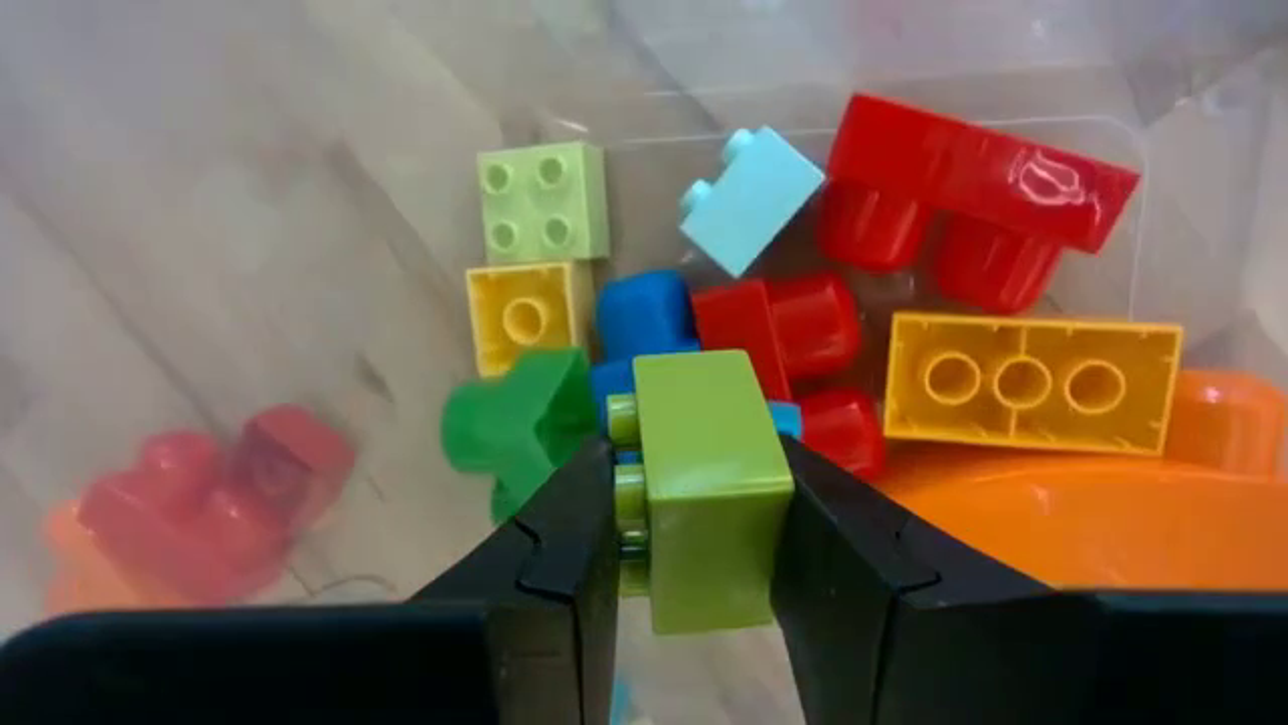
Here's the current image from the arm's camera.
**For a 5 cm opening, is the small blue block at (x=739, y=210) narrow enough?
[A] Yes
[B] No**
A

